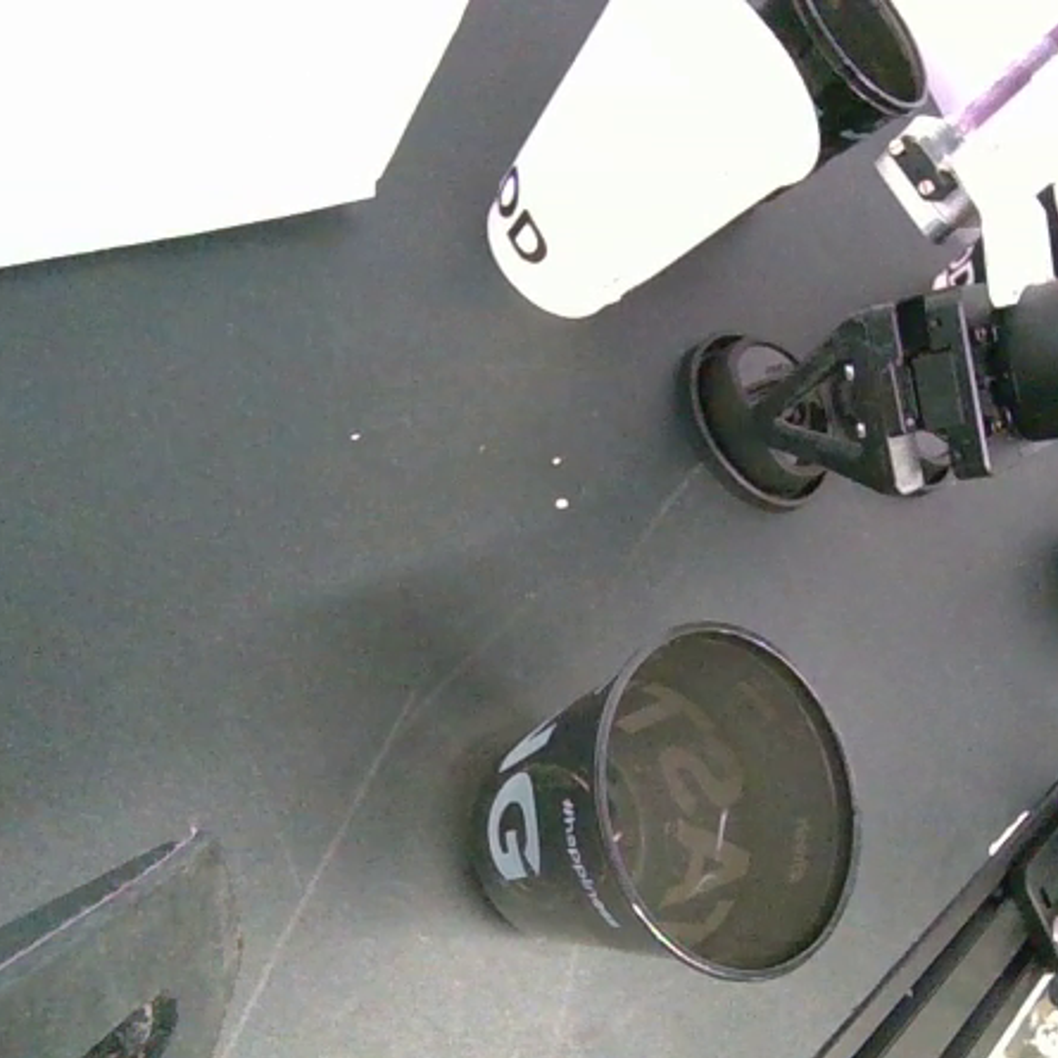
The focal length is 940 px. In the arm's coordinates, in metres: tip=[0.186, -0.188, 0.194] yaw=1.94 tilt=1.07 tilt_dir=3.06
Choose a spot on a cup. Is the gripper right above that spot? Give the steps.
Cup: pixel (676, 819)
Going straight down, the gripper lands at: (194, 976)
Gap right in the image ≈ 0.130 m
Gap up in the image ≈ 0.053 m
Image right, in the arm's axes = (cos(yaw), sin(yaw)) = (cos(1.94), sin(1.94)) = (-0.361, 0.933)
Image up, in the arm's axes = (-sin(yaw), cos(yaw)) = (-0.933, -0.361)
Move = gap right × image right + gap up × image up = 0.130 × (-0.361, 0.933) + 0.053 × (-0.933, -0.361) = (-0.096, 0.102) m
New position = tip + move = (0.186, -0.188) + (-0.096, 0.102) = (0.090, -0.086) m
Length of the move = √((-0.096)² + 0.102²) = 0.140 m
Lined up (within 0.02 m)? 0.140 ≥ 0.02, so no
